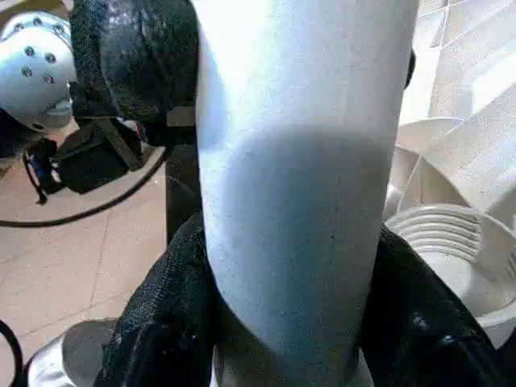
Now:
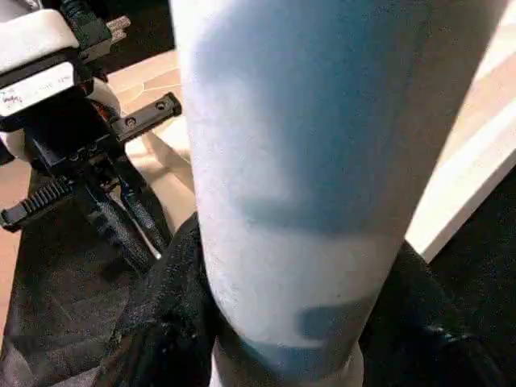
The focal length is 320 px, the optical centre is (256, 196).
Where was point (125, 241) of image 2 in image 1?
hidden
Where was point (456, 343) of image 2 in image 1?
on the gripper
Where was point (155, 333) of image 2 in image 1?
on the gripper
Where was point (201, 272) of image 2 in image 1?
on the gripper
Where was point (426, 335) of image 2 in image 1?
on the gripper
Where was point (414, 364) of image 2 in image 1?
on the gripper
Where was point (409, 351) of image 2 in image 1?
on the gripper
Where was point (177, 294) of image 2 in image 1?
on the gripper
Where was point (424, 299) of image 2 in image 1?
on the gripper
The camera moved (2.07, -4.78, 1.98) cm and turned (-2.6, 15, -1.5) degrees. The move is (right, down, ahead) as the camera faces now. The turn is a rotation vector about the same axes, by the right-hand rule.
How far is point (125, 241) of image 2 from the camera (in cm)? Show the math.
In image 1: hidden, so can't triangulate
Depth ~ 18.1 cm
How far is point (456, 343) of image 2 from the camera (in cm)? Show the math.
In image 1: it moves with the camera, so can't triangulate
Depth ~ 5.9 cm
